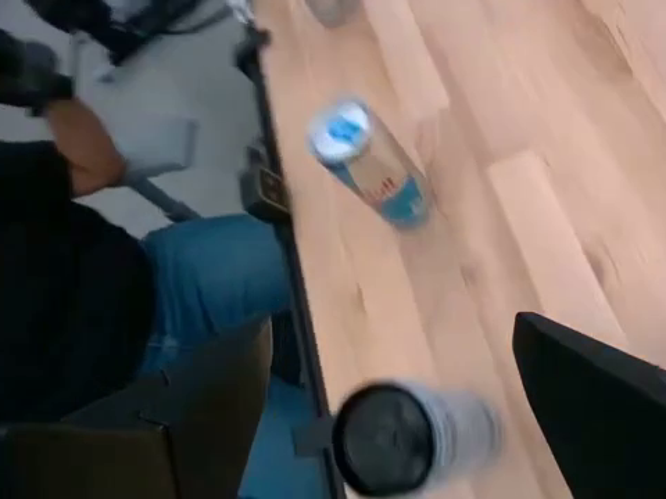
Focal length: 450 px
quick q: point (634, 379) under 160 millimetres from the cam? Yes.
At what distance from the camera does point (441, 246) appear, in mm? ~392 millimetres.
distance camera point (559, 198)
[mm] ~350 millimetres.
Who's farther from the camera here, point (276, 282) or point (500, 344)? Point (276, 282).
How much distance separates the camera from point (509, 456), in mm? ~316 millimetres.
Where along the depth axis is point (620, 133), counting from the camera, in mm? ~340 millimetres.
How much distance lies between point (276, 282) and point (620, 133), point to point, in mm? ~553 millimetres.
